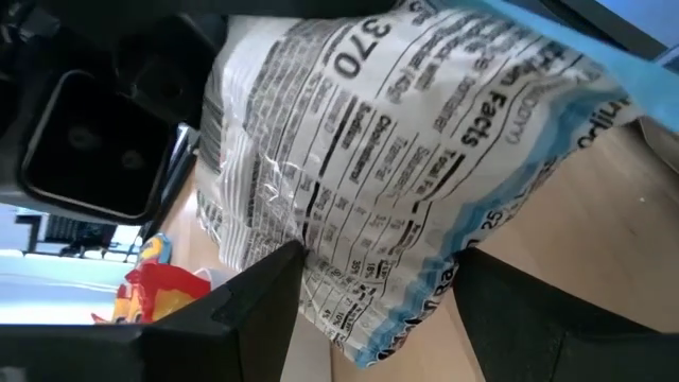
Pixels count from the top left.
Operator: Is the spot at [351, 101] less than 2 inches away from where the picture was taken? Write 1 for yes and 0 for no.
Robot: 0
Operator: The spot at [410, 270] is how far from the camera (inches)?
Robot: Around 3.6 inches.
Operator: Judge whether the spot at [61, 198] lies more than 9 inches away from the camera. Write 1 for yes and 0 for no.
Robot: 0
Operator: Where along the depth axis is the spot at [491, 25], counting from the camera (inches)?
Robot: About 2.6 inches from the camera.
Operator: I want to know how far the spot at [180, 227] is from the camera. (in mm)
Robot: The spot at [180, 227] sits about 569 millimetres away.
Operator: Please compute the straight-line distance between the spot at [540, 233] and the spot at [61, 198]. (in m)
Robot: My estimate is 0.180 metres.
